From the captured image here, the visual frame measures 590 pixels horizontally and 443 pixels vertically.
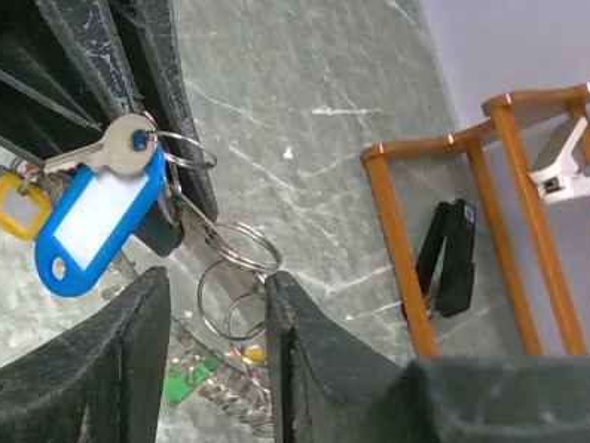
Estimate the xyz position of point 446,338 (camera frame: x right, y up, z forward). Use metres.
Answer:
(0.169, -0.131, 0.679)

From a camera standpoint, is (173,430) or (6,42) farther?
(173,430)

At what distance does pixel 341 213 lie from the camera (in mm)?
640

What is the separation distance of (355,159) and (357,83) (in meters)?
0.098

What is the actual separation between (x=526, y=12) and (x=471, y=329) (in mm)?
376

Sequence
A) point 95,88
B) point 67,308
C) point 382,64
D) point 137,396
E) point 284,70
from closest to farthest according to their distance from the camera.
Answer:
point 137,396 < point 95,88 < point 67,308 < point 284,70 < point 382,64

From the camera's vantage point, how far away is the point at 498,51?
739 millimetres

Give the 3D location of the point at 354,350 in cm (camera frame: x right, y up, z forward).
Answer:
(0.8, -1.9, 8.7)

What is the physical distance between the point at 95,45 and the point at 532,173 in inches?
19.56

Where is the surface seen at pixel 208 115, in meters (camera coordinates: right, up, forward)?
(-0.086, 0.106, 0.576)

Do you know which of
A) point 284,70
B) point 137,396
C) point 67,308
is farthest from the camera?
point 284,70

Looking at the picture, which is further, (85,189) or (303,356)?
(85,189)

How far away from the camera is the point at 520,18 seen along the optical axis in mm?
710

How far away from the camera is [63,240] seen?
0.470ft

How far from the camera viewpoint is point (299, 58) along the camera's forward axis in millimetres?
659

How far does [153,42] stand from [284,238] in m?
0.452

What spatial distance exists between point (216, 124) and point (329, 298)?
0.689 ft

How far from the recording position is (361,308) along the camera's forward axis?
0.625 m

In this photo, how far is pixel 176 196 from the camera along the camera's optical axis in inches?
6.17

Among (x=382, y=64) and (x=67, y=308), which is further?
(x=382, y=64)

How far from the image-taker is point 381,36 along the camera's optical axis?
0.744 meters

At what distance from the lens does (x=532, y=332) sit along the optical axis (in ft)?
2.406
